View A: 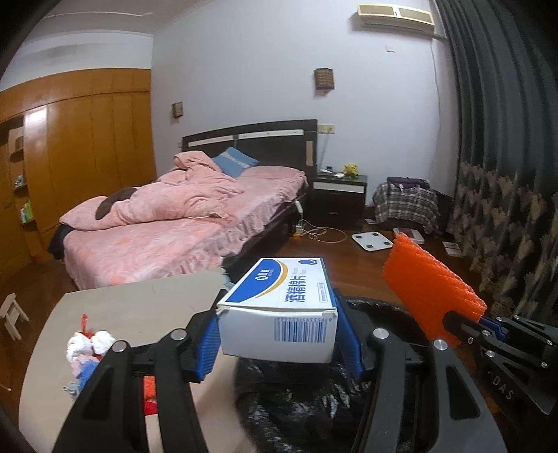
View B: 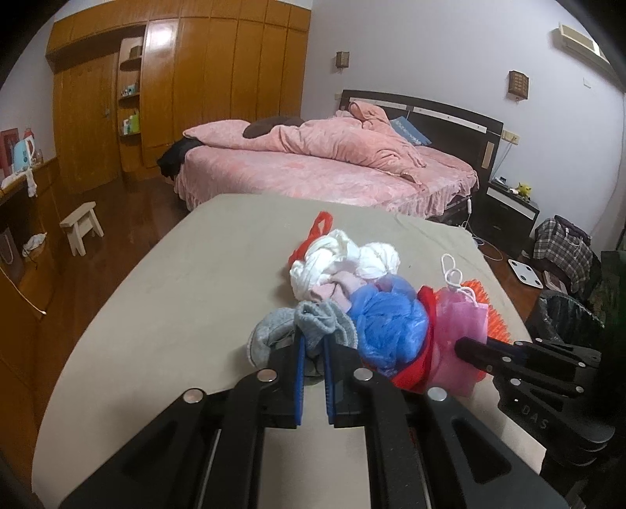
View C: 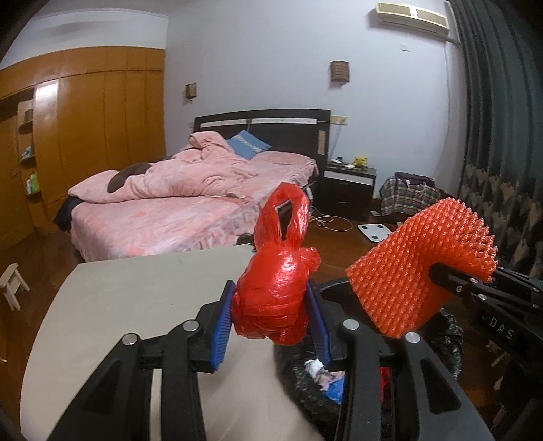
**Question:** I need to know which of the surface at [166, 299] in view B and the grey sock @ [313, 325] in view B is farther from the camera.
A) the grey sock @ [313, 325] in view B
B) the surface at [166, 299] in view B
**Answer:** B

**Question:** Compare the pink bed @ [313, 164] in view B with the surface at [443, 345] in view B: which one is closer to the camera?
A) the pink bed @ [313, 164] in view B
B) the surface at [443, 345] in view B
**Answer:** B

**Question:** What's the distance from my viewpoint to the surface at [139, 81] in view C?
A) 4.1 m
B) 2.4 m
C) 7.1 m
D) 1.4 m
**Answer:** B

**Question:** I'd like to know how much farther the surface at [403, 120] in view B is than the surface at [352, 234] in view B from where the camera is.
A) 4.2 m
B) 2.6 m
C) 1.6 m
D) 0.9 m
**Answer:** C

